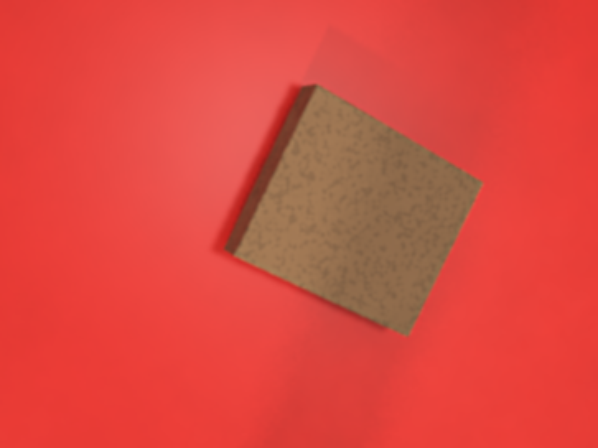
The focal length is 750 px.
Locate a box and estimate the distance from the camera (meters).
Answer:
(353, 211), 0.437 meters

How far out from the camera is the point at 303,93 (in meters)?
0.434

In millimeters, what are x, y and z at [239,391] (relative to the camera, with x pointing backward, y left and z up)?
(-454, 36, -103)

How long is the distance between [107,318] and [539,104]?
1.016 ft

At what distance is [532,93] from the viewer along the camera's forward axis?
498 millimetres

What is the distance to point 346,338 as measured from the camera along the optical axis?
474mm

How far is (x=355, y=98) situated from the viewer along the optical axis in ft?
1.494

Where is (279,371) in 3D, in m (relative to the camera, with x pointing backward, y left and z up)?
(-0.461, 0.012, -0.092)

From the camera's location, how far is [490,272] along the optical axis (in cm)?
50.5

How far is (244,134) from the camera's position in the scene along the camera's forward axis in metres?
0.435

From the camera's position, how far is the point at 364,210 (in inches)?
17.31

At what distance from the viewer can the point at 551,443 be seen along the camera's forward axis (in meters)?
0.542
